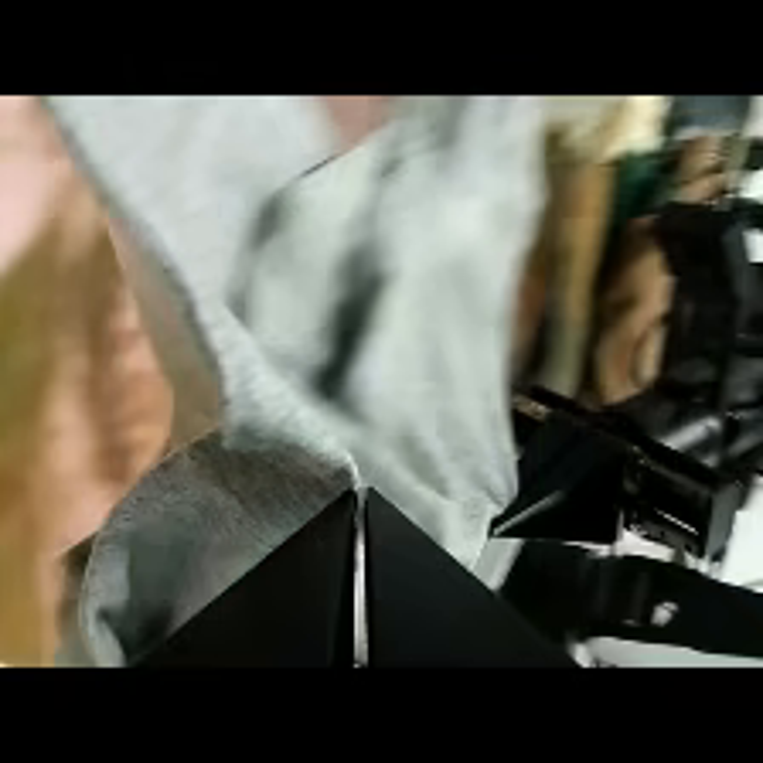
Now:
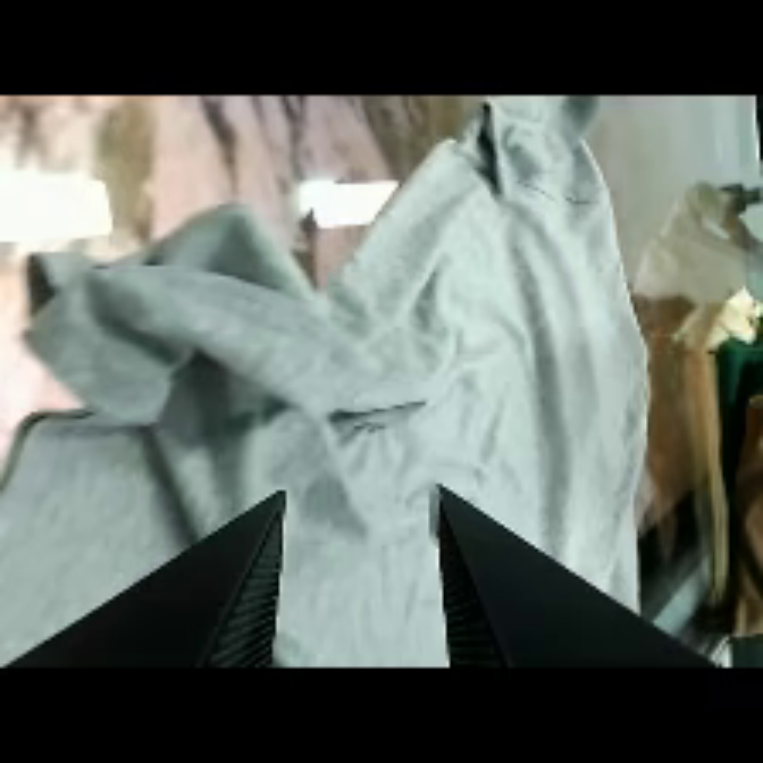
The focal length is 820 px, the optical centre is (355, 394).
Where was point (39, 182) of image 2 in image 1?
out of view
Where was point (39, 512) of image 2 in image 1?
out of view
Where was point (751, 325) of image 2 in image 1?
[648, 127]
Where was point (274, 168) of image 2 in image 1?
out of view
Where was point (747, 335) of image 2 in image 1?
[644, 140]
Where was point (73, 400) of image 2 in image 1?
out of view
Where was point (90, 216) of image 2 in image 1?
out of view
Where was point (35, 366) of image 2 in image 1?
out of view
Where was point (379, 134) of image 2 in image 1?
out of view
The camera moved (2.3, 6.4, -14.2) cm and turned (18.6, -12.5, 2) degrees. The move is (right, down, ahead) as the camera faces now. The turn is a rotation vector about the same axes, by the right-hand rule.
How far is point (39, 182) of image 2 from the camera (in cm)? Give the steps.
Same point in image 1: out of view, so can't triangulate
Depth by eye ≈ 29.3 cm
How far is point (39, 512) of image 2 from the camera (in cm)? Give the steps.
Same point in image 1: out of view, so can't triangulate
Depth by eye ≈ 29.2 cm
